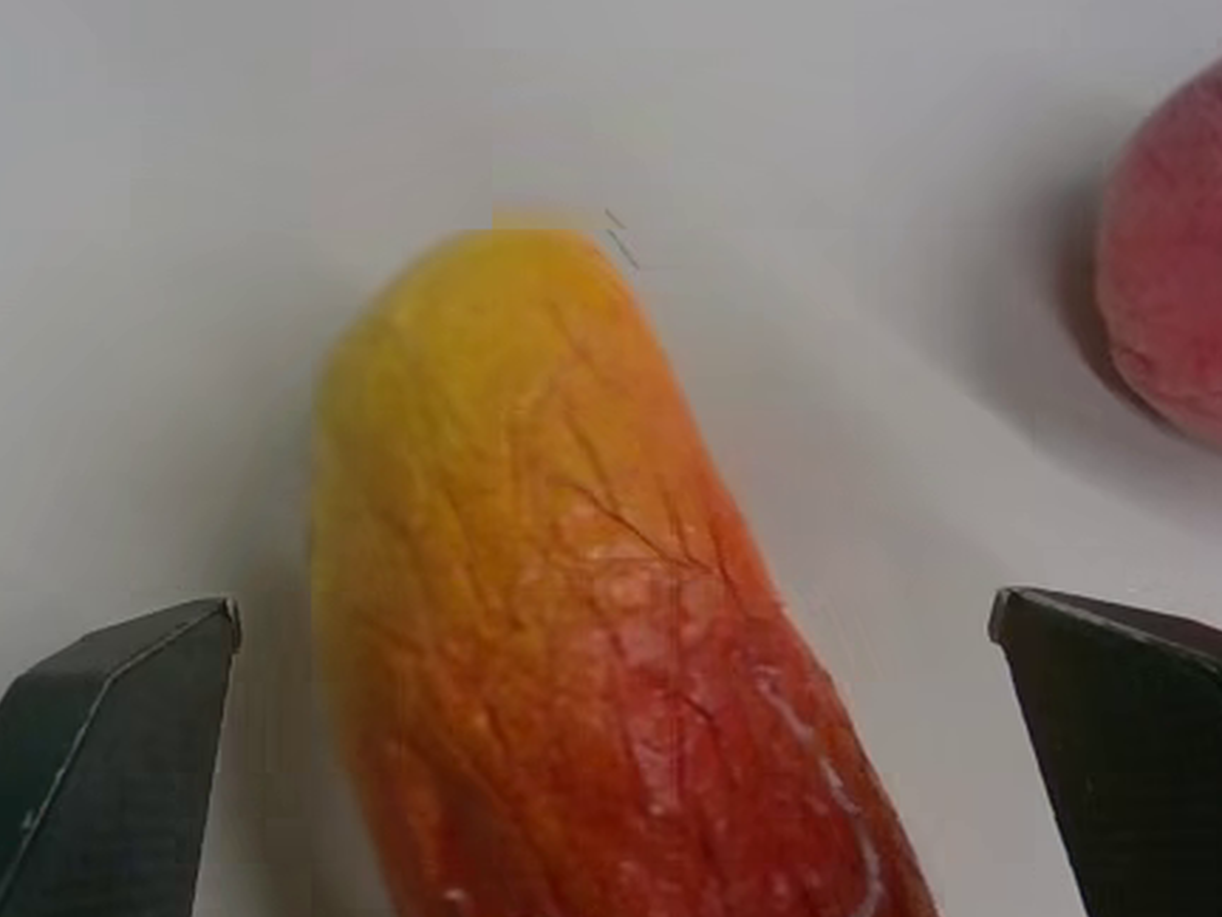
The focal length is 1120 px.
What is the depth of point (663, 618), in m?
0.087
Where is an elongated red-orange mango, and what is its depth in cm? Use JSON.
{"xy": [666, 907], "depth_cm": 7.8}
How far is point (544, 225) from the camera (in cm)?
14.0
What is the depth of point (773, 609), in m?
0.094
